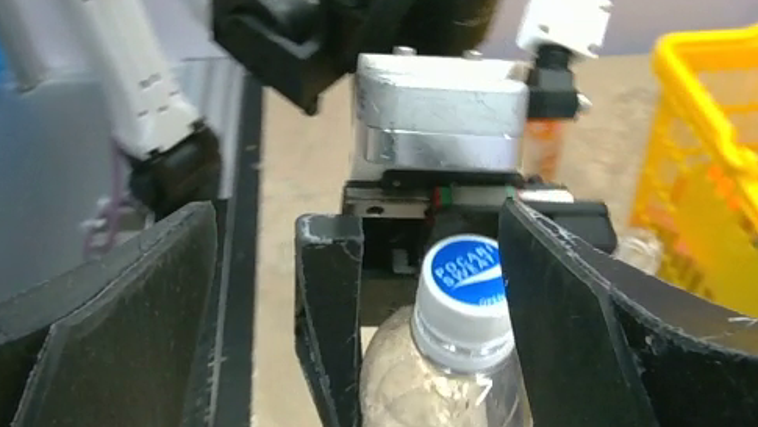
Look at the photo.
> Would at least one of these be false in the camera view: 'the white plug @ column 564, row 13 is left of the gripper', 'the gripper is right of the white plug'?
yes
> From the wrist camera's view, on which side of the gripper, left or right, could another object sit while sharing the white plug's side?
right
